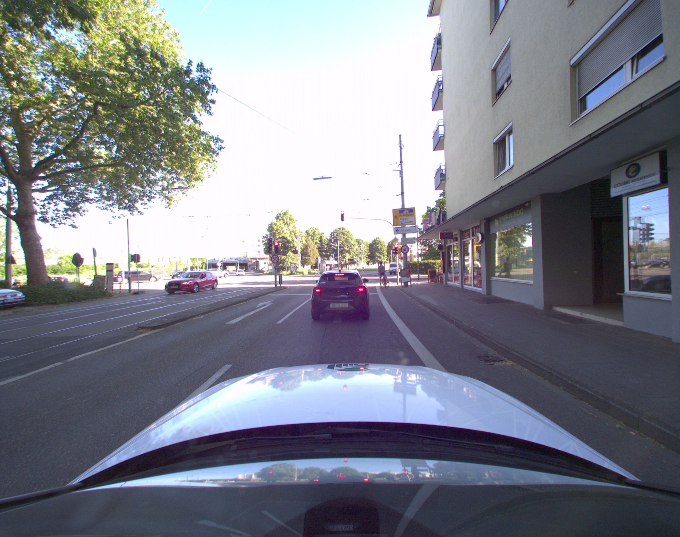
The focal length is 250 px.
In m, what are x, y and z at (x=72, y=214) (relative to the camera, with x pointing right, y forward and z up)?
(-19.97, 18.66, 3.80)

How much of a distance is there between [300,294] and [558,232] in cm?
1131

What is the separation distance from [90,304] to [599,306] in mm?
20795

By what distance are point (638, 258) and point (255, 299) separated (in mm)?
12488

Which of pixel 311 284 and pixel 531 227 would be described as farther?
pixel 311 284

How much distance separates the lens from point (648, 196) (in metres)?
4.86

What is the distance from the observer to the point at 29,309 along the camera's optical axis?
11.9 meters

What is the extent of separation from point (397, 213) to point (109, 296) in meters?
19.6

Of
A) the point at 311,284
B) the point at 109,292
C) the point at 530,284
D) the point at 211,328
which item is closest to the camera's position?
the point at 211,328

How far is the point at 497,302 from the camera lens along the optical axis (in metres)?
8.42

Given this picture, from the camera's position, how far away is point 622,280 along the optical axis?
16.3 ft

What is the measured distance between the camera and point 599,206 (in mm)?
7103

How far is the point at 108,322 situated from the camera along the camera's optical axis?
24.7 feet

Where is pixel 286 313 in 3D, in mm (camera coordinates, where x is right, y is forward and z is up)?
(-1935, 8443, -1515)

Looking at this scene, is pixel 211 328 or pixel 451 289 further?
pixel 451 289

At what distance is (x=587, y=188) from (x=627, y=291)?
11.5 feet

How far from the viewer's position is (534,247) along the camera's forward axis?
7.33m

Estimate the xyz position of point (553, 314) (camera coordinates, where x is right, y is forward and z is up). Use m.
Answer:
(5.21, 6.33, -1.16)

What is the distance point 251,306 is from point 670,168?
1110cm

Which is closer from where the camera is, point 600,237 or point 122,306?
point 600,237

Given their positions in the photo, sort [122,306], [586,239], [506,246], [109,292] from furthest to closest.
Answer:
[109,292] > [122,306] > [506,246] > [586,239]

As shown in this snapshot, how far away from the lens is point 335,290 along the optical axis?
23.2 ft

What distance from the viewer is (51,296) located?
43.4 feet
